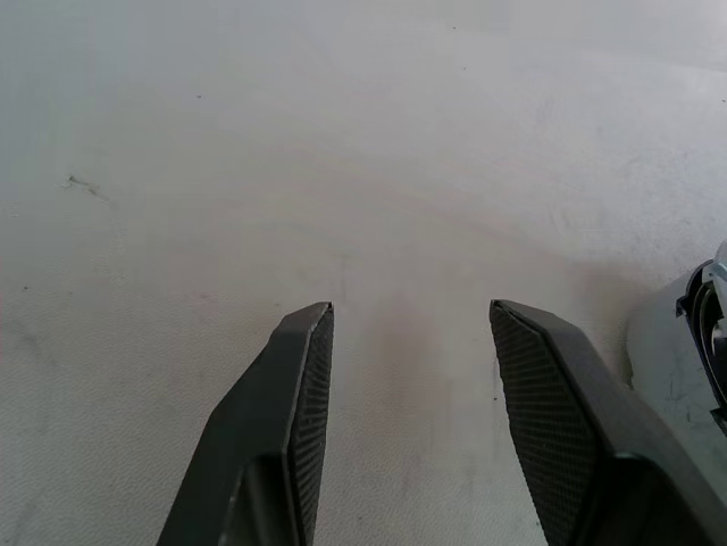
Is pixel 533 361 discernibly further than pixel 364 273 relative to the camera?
No

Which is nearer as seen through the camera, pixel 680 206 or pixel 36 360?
pixel 36 360

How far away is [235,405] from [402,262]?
0.079m

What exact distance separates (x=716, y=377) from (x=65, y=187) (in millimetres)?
178

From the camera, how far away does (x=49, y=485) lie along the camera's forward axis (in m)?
0.092

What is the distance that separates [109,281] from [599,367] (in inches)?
4.56

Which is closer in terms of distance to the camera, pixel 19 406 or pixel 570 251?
pixel 19 406

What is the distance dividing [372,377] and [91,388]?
2.60 inches

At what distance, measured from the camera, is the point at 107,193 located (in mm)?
134

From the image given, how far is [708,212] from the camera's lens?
173mm

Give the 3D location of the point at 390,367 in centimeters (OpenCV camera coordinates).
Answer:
(0.7, 2.3, 11.3)

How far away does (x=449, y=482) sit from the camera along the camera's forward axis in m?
0.100

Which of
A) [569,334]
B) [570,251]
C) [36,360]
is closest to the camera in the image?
[569,334]

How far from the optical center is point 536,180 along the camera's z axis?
0.548ft

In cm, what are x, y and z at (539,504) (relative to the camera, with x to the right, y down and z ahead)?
(3.0, 3.9, 7.5)

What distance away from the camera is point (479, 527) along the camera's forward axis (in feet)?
0.318

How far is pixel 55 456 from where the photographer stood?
3.74 inches

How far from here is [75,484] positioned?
3.65 inches

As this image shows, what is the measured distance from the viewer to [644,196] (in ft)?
0.564

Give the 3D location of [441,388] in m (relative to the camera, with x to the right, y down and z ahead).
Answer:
(0.019, 0.028, 0.111)

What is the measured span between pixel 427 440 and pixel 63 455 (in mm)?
80

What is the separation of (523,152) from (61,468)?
17.4 cm

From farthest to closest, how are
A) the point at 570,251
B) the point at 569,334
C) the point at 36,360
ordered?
the point at 570,251, the point at 36,360, the point at 569,334
